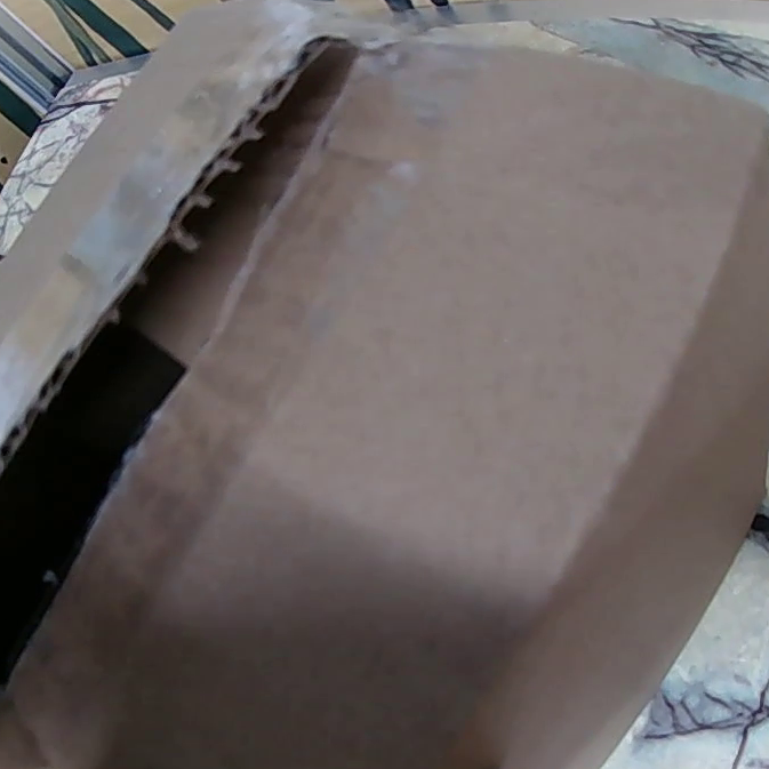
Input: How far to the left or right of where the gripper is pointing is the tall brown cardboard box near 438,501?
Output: 0.013 m to the right.
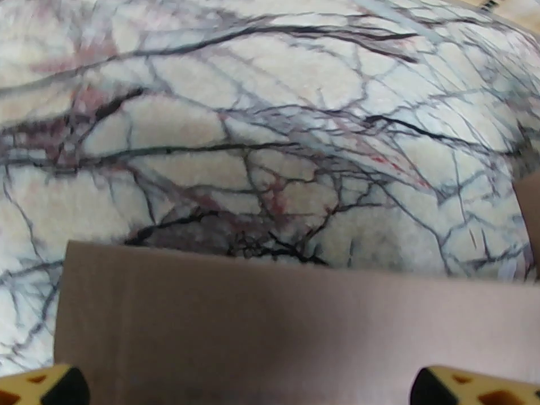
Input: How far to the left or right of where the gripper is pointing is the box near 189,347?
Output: 0.014 m to the left.
